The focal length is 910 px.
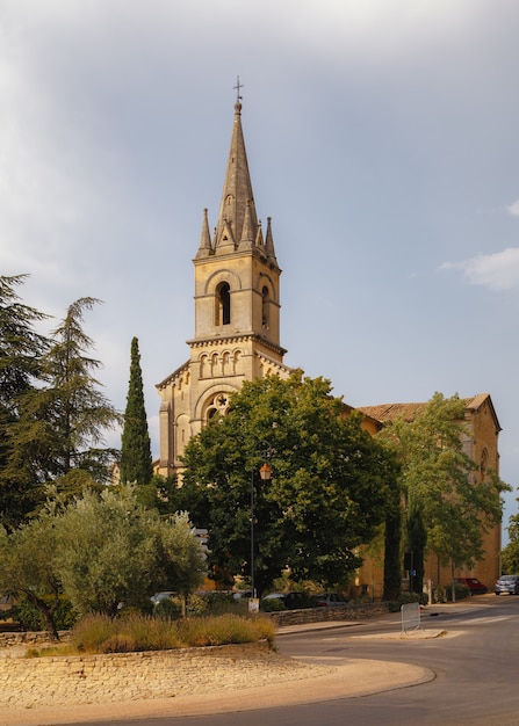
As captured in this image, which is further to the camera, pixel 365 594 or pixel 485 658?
pixel 365 594

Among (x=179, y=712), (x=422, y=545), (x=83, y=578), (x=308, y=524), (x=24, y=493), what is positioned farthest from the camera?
(x=422, y=545)

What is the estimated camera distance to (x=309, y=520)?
38.8m

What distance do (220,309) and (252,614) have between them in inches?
1572

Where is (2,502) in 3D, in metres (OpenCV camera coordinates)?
(-8.80, 4.80, 31.20)

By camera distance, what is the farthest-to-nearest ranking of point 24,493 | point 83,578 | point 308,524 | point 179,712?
point 308,524 → point 24,493 → point 83,578 → point 179,712

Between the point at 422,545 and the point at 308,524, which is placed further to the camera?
the point at 422,545

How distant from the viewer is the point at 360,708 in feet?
47.0

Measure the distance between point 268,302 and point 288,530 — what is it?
1000 inches

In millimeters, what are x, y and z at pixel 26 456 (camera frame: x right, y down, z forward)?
(-7749, 3104, 30219)

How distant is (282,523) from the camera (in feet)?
125

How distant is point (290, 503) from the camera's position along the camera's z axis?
37.7m

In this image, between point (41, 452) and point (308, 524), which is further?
point (308, 524)

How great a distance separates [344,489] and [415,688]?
22.6 m

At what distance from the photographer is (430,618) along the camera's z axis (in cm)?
4025

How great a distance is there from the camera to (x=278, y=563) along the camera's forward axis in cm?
3841

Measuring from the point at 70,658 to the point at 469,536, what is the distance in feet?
135

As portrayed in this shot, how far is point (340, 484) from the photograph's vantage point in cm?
4016

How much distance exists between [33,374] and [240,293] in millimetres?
27476

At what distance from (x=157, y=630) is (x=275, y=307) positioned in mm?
44878

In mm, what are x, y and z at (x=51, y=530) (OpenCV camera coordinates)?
(-4856, 3920, 21266)

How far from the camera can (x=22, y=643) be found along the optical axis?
23.4 meters

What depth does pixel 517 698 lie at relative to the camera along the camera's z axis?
15.0 metres
